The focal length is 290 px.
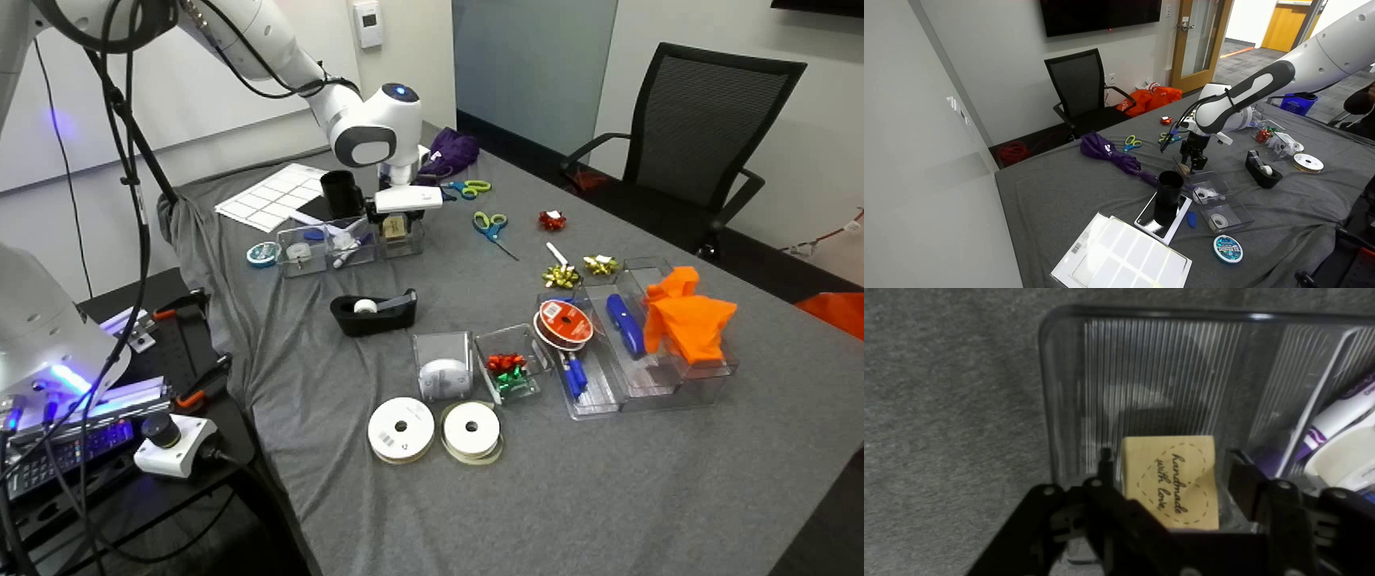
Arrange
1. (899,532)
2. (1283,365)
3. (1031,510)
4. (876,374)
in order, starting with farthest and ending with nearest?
(899,532) > (1283,365) > (876,374) > (1031,510)

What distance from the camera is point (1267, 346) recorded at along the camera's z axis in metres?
0.16

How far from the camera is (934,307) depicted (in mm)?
131

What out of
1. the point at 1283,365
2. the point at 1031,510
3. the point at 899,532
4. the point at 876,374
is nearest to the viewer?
the point at 1031,510

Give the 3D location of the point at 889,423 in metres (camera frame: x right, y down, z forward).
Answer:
(-0.124, -0.005, 0.157)

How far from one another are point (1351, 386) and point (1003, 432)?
0.21m

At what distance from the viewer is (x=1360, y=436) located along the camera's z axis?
187 mm

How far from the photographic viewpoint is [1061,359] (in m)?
0.15

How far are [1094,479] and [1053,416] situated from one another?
0.185ft

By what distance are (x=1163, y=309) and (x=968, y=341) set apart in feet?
0.31

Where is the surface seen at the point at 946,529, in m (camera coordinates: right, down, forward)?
(-0.119, 0.066, 0.202)

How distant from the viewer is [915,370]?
0.14 meters

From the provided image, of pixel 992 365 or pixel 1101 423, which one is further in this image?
pixel 1101 423

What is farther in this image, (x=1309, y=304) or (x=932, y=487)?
(x=932, y=487)

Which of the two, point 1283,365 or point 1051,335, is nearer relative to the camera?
point 1051,335

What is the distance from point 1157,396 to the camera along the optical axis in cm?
16.9

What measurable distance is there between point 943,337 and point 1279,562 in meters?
0.16

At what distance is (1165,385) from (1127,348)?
3.1 centimetres

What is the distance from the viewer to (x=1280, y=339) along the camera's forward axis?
15.9 cm

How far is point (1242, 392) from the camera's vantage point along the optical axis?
6.86 inches

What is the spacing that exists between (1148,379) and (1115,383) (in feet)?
0.06

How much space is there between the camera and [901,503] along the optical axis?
7.32 inches

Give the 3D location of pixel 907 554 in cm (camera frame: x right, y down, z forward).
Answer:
(-15.2, 8.7, 21.0)
